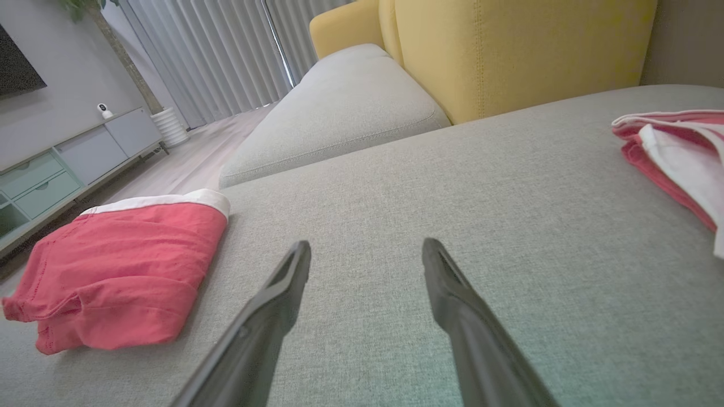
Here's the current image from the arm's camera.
If I'm looking through this camera, how far away is the garment seen at 119,272?
[a] 0.89 m [b] 0.21 m [c] 0.43 m
-> b
What depth does the camera see the spot at 229,149 at?
[a] 2.25 m [b] 4.65 m [c] 1.09 m [d] 9.61 m
-> a
Out of the spot at 254,92 and the spot at 605,22, which is closer in?
[a] the spot at 605,22 [b] the spot at 254,92
-> a
Give me the range from the camera to the spot at 186,166.
[a] 1.50 m [b] 1.02 m [c] 3.27 m [d] 2.22 m
-> d
Give me the depth of the spot at 323,190.
[a] 0.31 m [b] 0.21 m
-> a
Along the viewing direction, how far away is the spot at 129,118?
[a] 1.22 m [b] 2.42 m [c] 1.72 m
-> b
Find the depth of the spot at 505,161.
[a] 0.42 m [b] 0.16 m [c] 0.26 m [d] 0.69 m
-> c
Distance from the garment seen at 119,272 to the spot at 254,92?
[a] 1.99 m [b] 7.63 m [c] 3.90 m [d] 14.93 m
-> c
